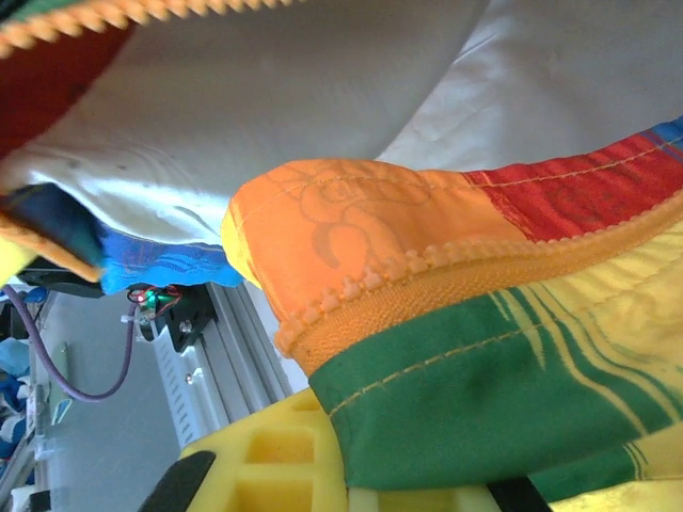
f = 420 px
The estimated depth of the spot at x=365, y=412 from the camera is 2.3 inches.
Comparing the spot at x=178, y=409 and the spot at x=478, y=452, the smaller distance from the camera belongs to the spot at x=478, y=452.
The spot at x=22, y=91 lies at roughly 3.5 inches from the camera.
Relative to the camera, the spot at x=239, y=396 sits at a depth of 14.2 inches.
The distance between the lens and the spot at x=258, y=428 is 2.8 inches.
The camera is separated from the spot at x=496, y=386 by 2.4 inches.
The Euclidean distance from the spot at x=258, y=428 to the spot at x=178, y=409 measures 15.8 inches.
